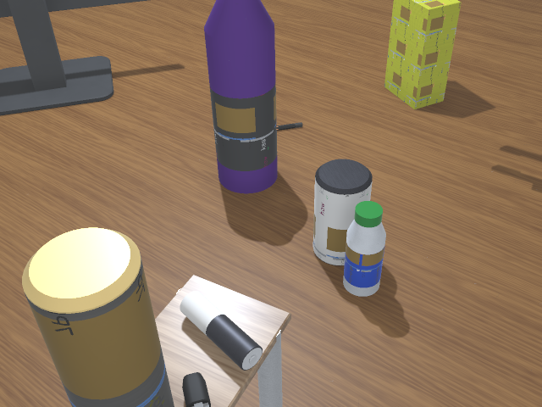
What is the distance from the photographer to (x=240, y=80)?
2.474 ft

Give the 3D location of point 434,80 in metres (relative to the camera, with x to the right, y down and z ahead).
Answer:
(0.276, -0.206, 1.016)

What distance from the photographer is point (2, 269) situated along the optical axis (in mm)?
763

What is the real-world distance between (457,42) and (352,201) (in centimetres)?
70.0

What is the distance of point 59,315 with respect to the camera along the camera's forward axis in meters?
0.26

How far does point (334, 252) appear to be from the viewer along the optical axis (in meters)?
0.73

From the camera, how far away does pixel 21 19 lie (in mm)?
1012

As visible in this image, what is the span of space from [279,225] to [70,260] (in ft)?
1.80

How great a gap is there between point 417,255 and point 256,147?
0.26 metres

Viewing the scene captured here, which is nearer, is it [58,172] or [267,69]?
[267,69]

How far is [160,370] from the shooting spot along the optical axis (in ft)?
1.05

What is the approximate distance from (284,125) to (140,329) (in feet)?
2.41

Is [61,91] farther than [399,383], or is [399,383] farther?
[61,91]

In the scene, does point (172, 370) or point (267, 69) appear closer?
point (172, 370)

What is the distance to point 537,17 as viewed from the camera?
132.0cm

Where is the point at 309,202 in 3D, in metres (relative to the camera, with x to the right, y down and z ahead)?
(0.054, -0.002, 0.851)

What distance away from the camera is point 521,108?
103.1 centimetres
